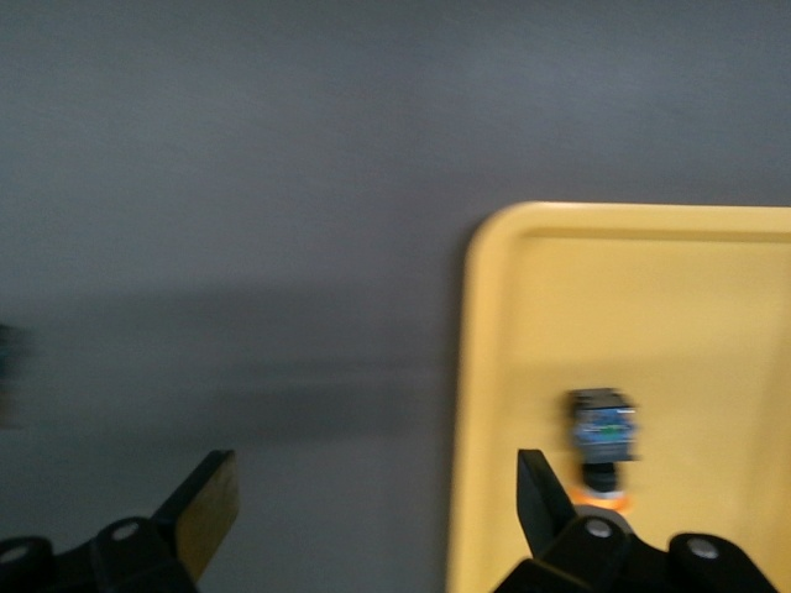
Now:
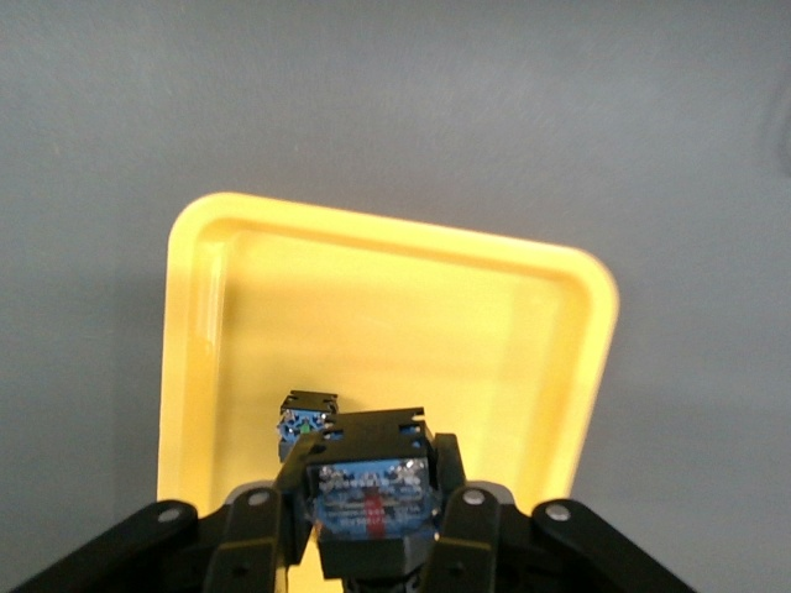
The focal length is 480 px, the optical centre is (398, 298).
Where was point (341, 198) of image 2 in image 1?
[623, 189]
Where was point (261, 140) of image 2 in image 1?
[540, 141]
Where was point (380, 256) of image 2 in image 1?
[663, 242]
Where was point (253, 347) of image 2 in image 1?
[535, 351]
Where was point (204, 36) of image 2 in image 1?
[478, 42]
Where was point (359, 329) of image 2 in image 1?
[641, 318]
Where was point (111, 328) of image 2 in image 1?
[386, 352]
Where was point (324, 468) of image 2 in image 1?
moved
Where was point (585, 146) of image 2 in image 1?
out of view
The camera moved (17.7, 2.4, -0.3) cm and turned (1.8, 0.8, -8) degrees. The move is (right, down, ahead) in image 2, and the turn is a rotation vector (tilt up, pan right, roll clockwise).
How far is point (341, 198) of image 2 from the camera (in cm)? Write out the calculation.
Match in image 1: (623, 189)
Lens distortion: small
Without the rotation = (623, 189) rotated by (-1.8, -0.8, 8) degrees = (625, 237)
Parallax in x = 625 - 341 = 284 px
Pixels from centre = 625 - 398 = 227 px
Depth = (focal length * move right - pixels from centre * move ahead) / parallax = (480 * 17.7 - 227 * (-0.3)) / 284 = (8496 - (-68.1)) / 284 = 8564.1 / 284 = 30.2 cm
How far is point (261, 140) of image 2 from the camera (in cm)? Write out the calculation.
Match in image 1: (540, 141)
Lens distortion: small
Without the rotation = (540, 141) rotated by (-1.8, -0.8, 8) degrees = (551, 179)
Parallax in x = 551 - 261 = 290 px
Pixels from centre = 551 - 398 = 153 px
Depth = (focal length * move right - pixels from centre * move ahead) / parallax = (480 * 17.7 - 153 * (-0.3)) / 290 = (8496 - (-45.9)) / 290 = 8541.9 / 290 = 29.5 cm
